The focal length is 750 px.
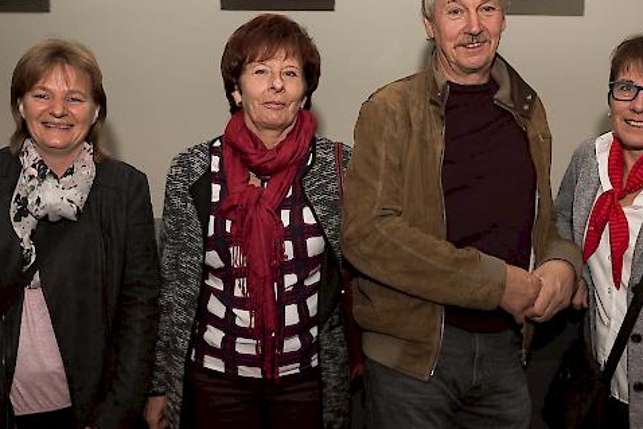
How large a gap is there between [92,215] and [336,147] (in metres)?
0.62

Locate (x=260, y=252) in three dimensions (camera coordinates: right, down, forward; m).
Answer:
(-0.14, 0.09, 1.75)

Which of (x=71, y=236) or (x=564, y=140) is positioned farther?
(x=564, y=140)

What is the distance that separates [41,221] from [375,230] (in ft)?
2.53

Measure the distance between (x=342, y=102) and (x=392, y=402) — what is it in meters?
2.29

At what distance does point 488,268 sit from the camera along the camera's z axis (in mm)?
1586

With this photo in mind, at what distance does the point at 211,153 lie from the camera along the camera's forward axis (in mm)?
1876

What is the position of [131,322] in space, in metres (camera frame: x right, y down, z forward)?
(-0.45, 0.26, 1.81)

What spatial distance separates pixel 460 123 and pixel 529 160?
0.61 ft

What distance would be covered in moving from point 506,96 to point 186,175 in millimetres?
788

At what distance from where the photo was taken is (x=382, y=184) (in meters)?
1.64

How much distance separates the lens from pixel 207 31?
371 cm

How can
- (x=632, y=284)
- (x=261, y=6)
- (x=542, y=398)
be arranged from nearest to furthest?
1. (x=632, y=284)
2. (x=542, y=398)
3. (x=261, y=6)

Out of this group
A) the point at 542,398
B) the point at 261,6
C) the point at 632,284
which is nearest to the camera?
the point at 632,284

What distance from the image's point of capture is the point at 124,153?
3.85 metres

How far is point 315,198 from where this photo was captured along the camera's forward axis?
6.03ft

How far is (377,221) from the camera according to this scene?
1632mm

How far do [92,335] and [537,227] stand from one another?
3.52 ft

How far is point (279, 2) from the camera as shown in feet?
12.0

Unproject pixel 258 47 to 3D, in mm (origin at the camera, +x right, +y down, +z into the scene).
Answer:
(-147, -394, 1782)

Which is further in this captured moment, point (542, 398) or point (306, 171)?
point (542, 398)

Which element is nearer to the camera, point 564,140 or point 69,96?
point 69,96

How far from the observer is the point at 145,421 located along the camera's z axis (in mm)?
2023
